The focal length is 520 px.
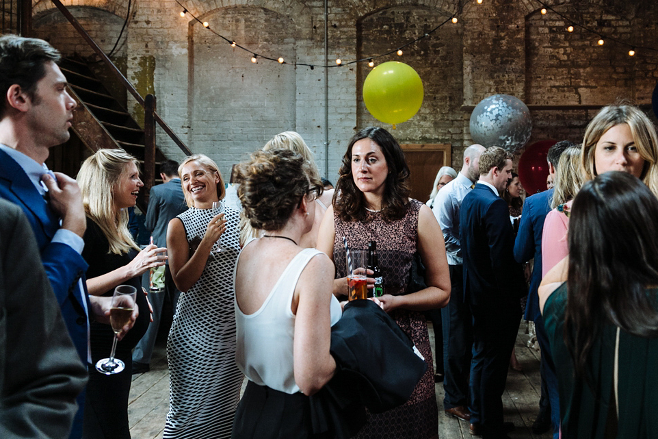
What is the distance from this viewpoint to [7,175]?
3.92 feet

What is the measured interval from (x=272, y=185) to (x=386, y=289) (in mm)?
742

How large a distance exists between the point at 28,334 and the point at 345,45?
7.87m

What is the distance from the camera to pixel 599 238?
1058 mm

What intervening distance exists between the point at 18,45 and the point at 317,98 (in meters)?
7.06

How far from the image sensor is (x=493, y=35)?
7747 millimetres

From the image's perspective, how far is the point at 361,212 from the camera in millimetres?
2066

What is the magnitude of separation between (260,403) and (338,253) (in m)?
0.75

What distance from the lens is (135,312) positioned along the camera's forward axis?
68.1 inches

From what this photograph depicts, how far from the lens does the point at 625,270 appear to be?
104cm

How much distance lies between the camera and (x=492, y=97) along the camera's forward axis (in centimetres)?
658

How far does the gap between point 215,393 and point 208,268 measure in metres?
0.53

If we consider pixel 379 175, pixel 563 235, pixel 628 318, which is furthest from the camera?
pixel 379 175

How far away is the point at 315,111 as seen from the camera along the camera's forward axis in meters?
8.10

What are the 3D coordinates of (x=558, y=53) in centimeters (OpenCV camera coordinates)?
(358, -260, 778)

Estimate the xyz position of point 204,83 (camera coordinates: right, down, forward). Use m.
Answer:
(-1.98, -2.17, 8.33)

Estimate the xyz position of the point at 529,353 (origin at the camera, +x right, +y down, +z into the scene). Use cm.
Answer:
(191, 128, 485)

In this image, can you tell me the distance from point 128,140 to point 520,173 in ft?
18.3

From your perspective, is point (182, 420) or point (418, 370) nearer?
point (418, 370)

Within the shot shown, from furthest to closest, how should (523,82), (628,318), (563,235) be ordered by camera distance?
(523,82) > (563,235) > (628,318)

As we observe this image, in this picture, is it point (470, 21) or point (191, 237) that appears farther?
point (470, 21)

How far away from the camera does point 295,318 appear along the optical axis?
1361 mm
